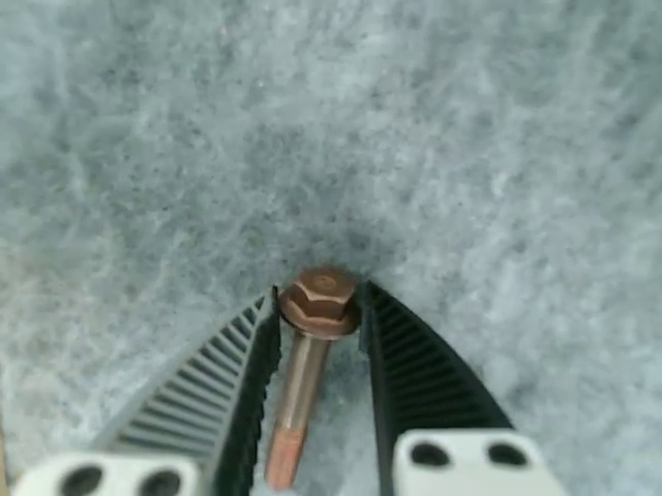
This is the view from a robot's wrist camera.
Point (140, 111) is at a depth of 111 millimeters.
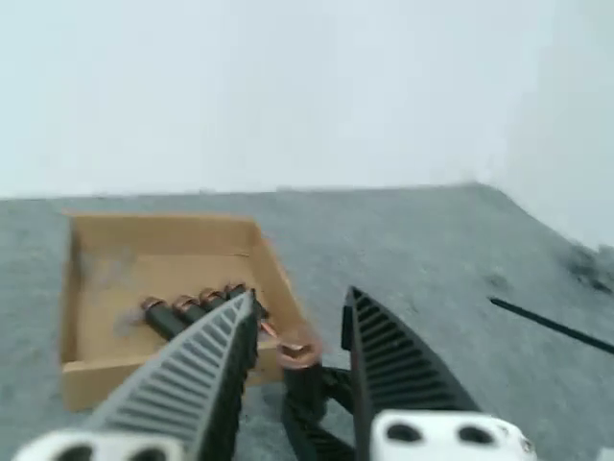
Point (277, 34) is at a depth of 470 millimeters.
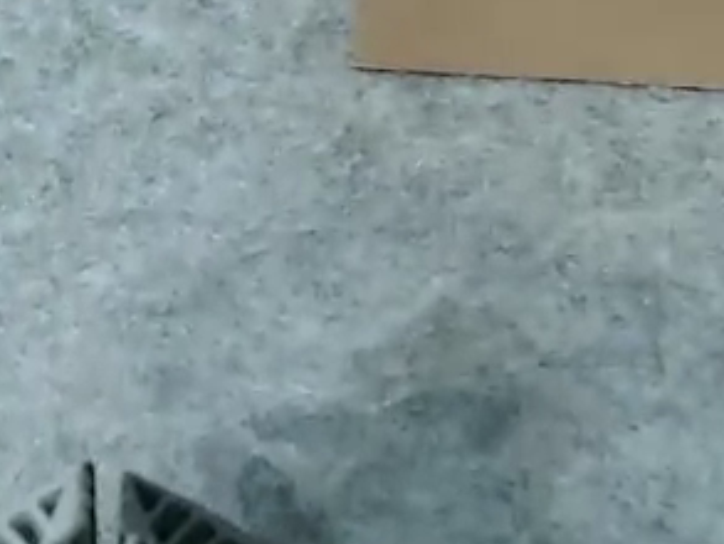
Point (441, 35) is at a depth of 221 millimeters.
